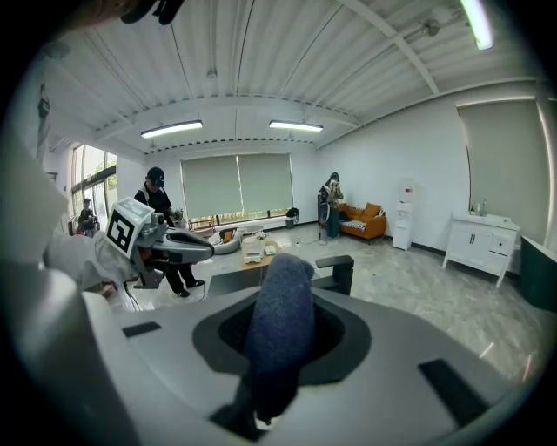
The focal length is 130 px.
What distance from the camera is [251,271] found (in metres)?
0.617

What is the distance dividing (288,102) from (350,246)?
293.5 cm

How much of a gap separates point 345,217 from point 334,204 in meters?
0.629

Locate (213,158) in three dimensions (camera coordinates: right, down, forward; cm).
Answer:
(-208.6, -184.3, 337.2)

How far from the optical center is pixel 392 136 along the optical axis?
1913 mm

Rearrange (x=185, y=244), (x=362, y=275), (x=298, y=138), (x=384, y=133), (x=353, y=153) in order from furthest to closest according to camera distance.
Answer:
(x=298, y=138), (x=353, y=153), (x=384, y=133), (x=362, y=275), (x=185, y=244)

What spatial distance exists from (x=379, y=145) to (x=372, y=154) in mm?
245

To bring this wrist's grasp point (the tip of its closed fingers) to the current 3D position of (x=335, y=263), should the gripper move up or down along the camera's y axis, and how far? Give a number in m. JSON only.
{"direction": "down", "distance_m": 0.055}

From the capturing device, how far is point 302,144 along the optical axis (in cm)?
399.5

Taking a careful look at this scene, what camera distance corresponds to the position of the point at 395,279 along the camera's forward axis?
1.289 meters

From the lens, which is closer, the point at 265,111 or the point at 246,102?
the point at 246,102

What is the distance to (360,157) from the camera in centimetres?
277.4

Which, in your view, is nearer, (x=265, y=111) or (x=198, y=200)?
(x=265, y=111)

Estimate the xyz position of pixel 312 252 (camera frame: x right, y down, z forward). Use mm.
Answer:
(539, 582, 2419)

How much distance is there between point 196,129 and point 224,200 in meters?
2.053

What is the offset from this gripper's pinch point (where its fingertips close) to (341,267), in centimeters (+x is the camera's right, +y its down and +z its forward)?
(15.4, 6.6, 20.5)

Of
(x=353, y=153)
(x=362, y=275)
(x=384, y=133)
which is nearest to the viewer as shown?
(x=362, y=275)

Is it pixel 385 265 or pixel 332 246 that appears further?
pixel 332 246

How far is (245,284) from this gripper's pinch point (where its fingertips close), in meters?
0.492

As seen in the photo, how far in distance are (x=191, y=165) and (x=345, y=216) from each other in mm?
4510

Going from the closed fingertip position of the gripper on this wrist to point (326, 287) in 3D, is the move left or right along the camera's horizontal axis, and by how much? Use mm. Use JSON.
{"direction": "right", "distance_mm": 117}

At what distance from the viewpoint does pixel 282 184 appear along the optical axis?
414.0cm

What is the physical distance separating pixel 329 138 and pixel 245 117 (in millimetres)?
2420

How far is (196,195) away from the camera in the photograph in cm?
338.0

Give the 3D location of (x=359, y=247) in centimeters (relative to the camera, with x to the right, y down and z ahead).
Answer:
(144.6, 51.1, 232.3)

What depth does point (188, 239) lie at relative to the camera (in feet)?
0.757

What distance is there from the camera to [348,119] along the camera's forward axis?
90.21 inches
